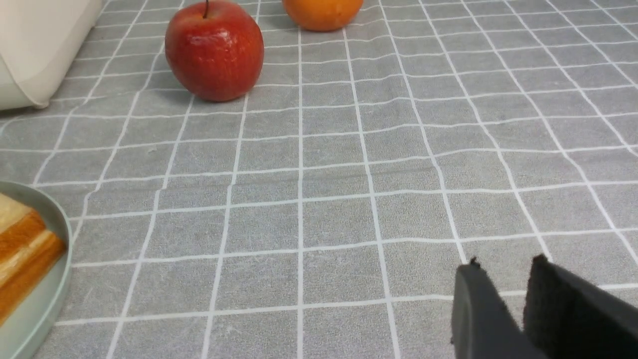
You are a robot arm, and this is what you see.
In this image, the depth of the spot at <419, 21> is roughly 50.6 cm.
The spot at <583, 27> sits 48.3 cm from the camera.
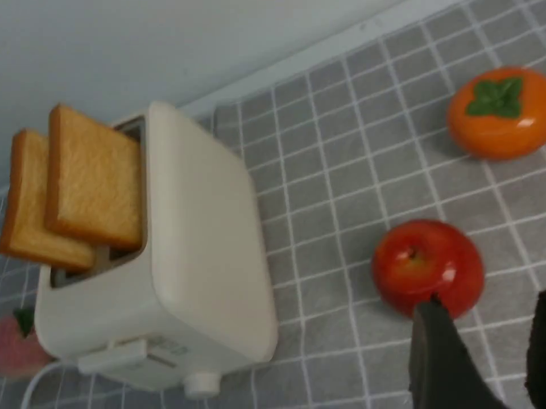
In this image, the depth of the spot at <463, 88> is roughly 44.6 cm.
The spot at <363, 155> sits 52.8 cm from the camera.
